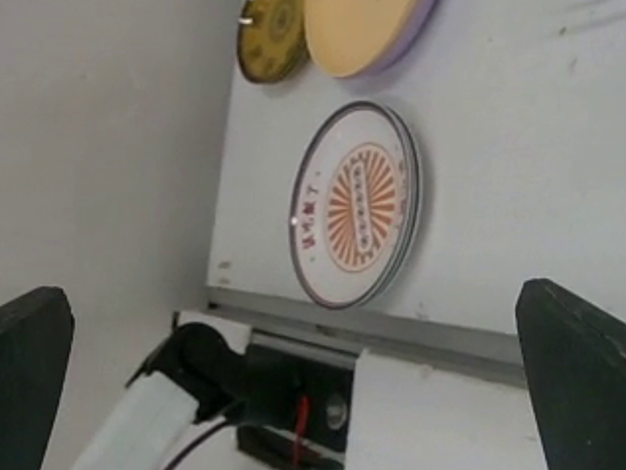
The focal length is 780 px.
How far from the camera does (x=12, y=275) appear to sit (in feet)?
2.99

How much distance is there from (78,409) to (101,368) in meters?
0.06

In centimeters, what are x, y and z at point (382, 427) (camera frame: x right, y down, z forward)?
(5.5, 15.2, 62.4)

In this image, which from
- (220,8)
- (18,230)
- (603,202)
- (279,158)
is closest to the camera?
(603,202)

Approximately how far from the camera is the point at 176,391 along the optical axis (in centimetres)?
66.5

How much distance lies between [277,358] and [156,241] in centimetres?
32.8

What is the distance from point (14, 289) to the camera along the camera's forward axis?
2.994ft

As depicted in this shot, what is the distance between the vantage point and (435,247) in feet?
1.98

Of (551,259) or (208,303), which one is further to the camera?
(208,303)

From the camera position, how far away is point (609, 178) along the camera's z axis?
0.47 m

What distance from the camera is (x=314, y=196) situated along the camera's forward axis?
73.5cm

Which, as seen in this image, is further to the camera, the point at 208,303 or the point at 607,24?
the point at 208,303

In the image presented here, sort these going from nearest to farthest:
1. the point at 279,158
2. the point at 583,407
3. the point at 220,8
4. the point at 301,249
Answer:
1. the point at 583,407
2. the point at 301,249
3. the point at 279,158
4. the point at 220,8

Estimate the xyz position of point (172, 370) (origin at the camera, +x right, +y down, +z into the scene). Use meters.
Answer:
(-0.119, 0.114, 0.669)

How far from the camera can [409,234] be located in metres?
0.61

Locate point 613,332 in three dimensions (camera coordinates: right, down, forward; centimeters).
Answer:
(4.2, 1.4, 10.9)

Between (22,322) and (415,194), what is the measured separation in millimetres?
501

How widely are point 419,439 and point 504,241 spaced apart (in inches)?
6.39

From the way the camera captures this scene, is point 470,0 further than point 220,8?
No

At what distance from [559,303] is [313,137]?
24.40 inches

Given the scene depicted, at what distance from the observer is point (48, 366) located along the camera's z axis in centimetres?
13.8

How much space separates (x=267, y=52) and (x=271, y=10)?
0.166ft

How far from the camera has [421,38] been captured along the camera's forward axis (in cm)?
65.1
